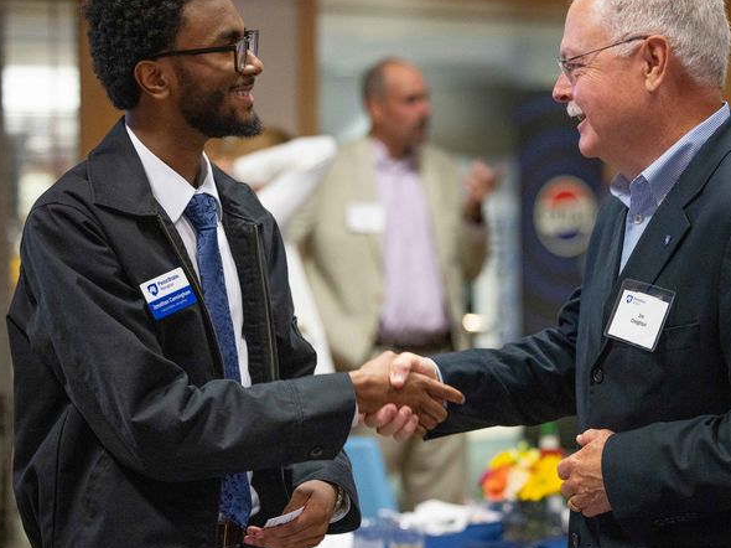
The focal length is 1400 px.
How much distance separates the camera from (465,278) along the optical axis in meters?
5.70

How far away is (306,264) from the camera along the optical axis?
5545 mm

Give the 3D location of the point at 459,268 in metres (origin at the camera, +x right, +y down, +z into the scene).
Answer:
(0.38, -0.02, 5.60)

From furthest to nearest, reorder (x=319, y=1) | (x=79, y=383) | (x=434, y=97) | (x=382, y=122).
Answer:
(x=434, y=97), (x=319, y=1), (x=382, y=122), (x=79, y=383)

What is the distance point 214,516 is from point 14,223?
4217 millimetres

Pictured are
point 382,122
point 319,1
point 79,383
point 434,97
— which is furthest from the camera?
point 434,97

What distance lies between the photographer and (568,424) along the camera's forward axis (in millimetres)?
6446

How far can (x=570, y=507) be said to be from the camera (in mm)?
2058

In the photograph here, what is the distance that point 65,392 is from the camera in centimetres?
193

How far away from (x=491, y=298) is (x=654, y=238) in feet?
22.6

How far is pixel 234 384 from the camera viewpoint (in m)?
1.90

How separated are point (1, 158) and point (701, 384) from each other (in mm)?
4497

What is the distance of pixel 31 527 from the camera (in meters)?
1.97

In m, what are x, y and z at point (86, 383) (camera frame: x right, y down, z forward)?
(-0.37, 0.14, 1.85)

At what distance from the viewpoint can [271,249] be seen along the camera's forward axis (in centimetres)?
215

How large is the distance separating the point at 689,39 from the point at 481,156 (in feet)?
24.0

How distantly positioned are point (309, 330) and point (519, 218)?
4.75 meters

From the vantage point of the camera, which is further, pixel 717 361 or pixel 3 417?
pixel 3 417

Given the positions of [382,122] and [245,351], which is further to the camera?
[382,122]

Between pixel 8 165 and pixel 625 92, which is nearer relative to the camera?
pixel 625 92

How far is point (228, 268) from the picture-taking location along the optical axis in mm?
2058

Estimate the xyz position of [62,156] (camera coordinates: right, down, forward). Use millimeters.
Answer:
(-1285, -497, 5973)

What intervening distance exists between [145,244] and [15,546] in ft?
14.4
